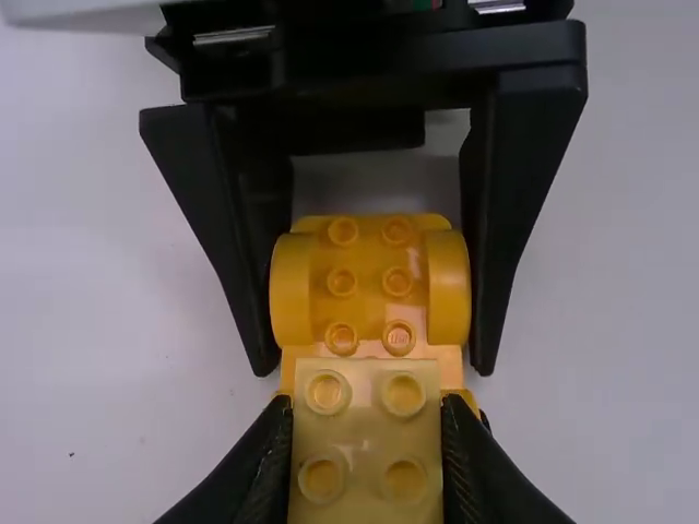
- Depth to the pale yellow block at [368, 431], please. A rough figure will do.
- 9 cm
